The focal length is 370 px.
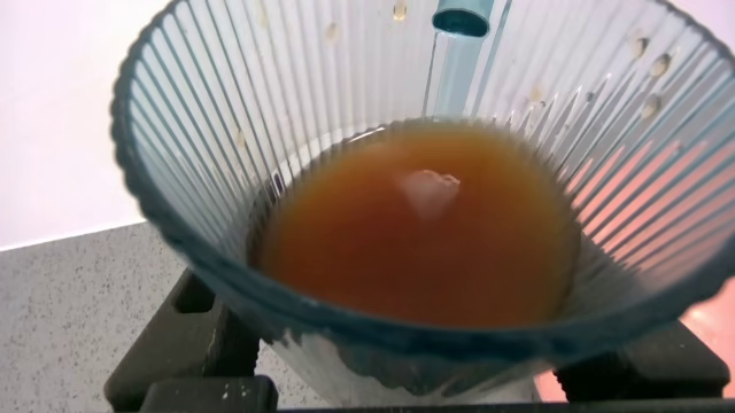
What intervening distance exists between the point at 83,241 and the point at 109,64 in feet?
0.832

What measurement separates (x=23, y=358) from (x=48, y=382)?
2.10 inches

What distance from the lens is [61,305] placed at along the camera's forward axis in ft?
1.225

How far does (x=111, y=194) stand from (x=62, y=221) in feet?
0.310

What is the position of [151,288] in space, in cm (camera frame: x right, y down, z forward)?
(-19.9, 7.9, 35.0)

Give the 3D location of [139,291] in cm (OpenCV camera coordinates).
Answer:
(-21.1, 8.3, 35.2)

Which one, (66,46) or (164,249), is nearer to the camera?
(66,46)

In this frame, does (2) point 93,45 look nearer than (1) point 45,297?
Yes

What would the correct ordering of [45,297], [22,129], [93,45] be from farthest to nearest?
[45,297], [22,129], [93,45]

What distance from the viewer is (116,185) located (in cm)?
36.8

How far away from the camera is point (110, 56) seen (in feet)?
0.860

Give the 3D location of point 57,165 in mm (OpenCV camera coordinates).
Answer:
(-286, -37, 347)

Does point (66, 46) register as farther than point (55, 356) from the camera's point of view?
No

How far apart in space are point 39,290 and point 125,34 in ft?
1.036

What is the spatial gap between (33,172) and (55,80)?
0.430 feet

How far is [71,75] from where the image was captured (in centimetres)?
27.4

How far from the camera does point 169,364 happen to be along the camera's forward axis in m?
0.067

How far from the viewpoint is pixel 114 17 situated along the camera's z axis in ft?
0.790

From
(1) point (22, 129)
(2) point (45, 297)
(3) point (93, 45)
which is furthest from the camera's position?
(2) point (45, 297)

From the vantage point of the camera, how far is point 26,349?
35.3 cm

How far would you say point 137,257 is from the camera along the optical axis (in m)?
0.379

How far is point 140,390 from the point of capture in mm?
63

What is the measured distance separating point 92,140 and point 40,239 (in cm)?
21.7
